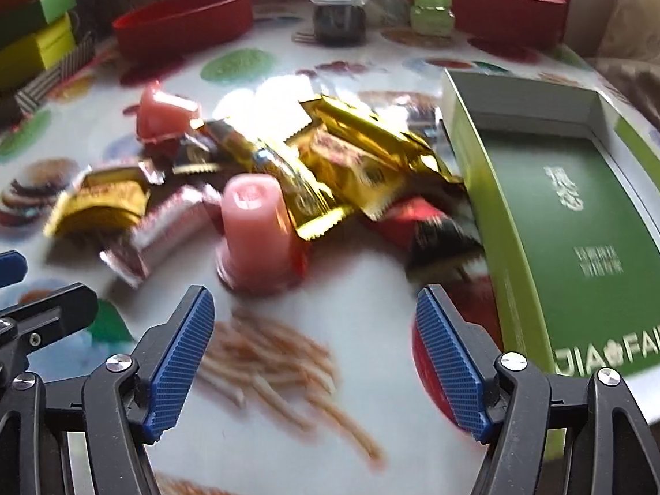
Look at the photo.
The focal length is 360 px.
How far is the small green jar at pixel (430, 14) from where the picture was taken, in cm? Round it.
That's 37 centimetres.
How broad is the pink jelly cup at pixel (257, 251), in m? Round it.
It measures about 0.03 metres.
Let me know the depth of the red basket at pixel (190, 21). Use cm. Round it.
About 38 centimetres from the camera.
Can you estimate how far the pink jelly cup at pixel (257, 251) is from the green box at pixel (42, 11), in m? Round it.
Close to 0.49 metres.
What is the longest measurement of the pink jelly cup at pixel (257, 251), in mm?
I'd guess 55 millimetres.
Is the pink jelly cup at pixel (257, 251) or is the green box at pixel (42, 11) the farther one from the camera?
It would be the green box.
